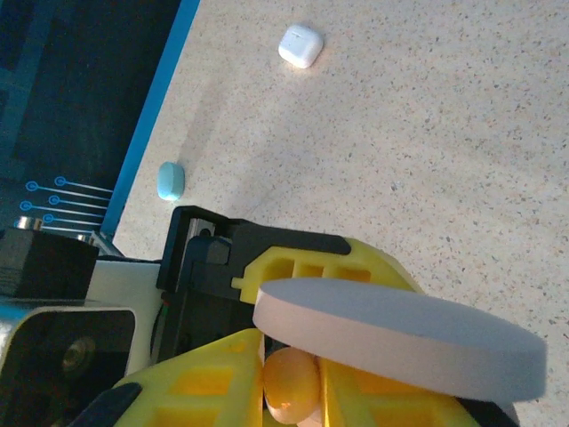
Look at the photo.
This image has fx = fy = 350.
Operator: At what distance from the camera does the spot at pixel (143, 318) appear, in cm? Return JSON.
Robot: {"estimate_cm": 12.6}
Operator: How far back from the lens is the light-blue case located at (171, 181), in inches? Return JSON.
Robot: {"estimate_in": 20.9}
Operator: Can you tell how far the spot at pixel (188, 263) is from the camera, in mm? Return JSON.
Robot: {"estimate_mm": 124}
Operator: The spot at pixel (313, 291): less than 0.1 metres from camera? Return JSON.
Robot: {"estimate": true}
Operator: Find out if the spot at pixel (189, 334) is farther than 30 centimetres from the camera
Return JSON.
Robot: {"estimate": false}
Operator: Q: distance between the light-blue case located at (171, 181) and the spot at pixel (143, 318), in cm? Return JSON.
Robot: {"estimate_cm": 43.3}
